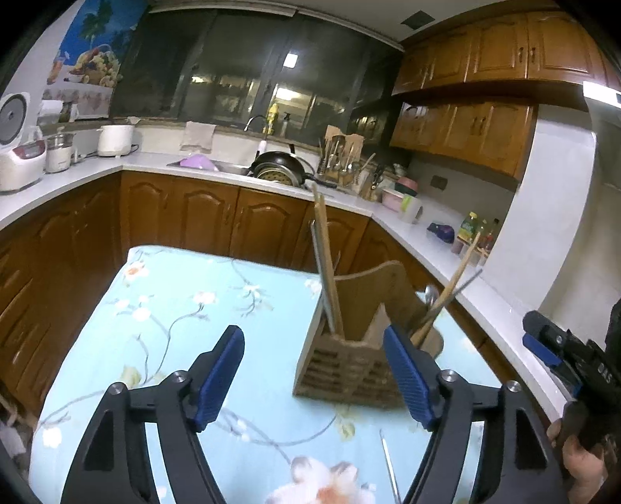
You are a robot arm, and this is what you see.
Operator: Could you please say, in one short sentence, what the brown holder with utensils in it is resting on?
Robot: The brown holder is resting on the light blue floral cloth.
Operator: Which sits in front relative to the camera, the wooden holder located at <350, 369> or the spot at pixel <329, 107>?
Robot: wooden holder located at <350, 369>
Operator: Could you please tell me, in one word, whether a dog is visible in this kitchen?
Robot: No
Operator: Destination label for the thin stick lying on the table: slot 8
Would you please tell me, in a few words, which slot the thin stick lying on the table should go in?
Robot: Slot 8
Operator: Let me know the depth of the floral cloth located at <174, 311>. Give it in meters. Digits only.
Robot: 0.324
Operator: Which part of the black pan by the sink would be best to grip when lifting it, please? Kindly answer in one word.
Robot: Handle
